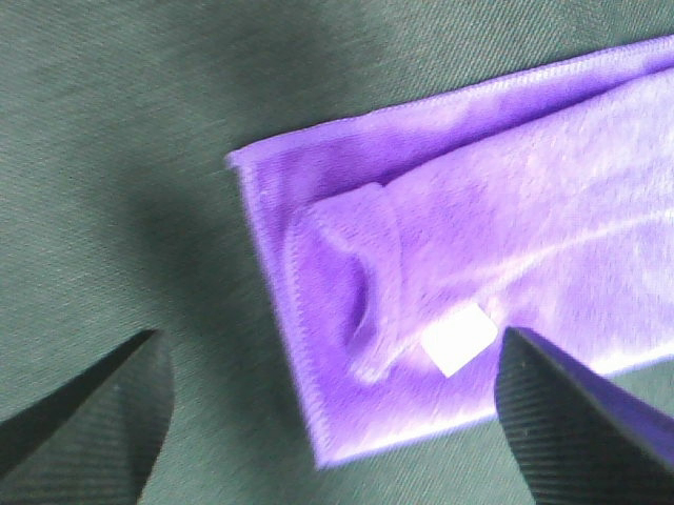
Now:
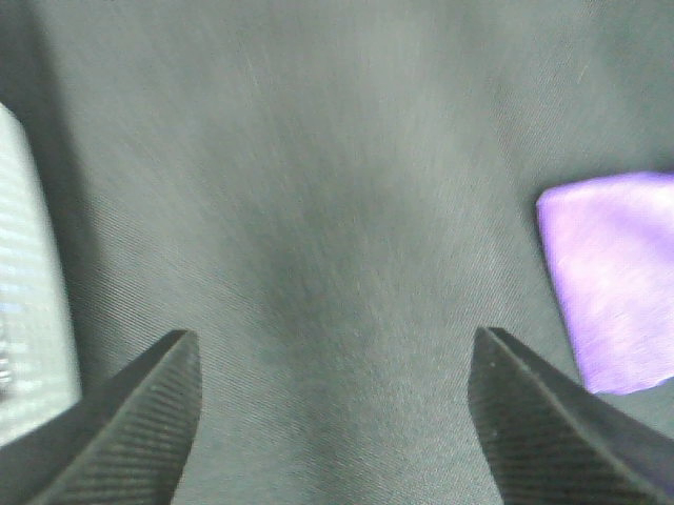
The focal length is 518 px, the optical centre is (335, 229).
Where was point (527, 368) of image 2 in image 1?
on the gripper
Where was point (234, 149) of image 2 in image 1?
out of view
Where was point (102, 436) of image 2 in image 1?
on the gripper
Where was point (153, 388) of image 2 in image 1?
on the gripper
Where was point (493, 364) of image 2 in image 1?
on the gripper
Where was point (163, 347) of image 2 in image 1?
on the gripper
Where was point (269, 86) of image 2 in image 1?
out of view
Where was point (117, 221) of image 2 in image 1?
out of view
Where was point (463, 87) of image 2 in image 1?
out of view
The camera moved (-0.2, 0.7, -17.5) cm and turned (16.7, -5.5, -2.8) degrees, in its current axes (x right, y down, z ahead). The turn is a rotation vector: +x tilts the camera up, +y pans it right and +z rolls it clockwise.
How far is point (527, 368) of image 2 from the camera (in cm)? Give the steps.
In image 1: it moves with the camera, so can't triangulate
Estimated depth ≈ 9.6 cm
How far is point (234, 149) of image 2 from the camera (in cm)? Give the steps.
In image 1: out of view, so can't triangulate
Estimated depth ≈ 39.5 cm
